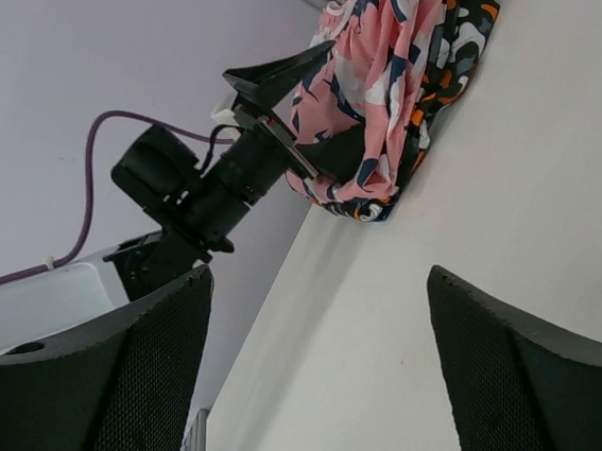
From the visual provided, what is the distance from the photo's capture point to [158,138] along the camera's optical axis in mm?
381

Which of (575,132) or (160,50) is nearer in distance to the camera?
(575,132)

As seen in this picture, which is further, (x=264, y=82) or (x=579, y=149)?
(x=264, y=82)

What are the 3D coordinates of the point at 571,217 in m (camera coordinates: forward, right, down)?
(0.218, 0.148, -0.005)

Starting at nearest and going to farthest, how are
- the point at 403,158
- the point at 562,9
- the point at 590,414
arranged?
the point at 590,414
the point at 562,9
the point at 403,158

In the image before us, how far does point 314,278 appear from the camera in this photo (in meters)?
0.541

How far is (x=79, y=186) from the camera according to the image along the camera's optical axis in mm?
643

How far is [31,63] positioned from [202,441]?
0.640 metres

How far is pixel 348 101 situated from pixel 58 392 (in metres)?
0.415

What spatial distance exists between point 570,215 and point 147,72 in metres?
0.594

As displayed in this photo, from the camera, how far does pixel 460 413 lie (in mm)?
108

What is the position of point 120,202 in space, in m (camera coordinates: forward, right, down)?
(0.658, -0.280, -0.036)

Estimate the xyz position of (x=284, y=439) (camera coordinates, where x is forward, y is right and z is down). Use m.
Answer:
(0.422, -0.017, 0.221)

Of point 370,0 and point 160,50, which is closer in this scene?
point 370,0

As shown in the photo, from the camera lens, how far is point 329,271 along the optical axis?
504 millimetres

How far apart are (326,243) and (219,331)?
0.308 meters

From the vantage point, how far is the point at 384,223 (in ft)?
1.384

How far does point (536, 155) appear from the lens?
10.36 inches

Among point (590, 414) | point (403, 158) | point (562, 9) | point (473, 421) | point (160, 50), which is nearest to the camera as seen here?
point (590, 414)

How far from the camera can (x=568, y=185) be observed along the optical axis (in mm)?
230

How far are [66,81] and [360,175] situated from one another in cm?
47.6

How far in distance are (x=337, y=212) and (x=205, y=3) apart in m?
0.392

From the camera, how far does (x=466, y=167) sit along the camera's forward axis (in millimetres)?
330
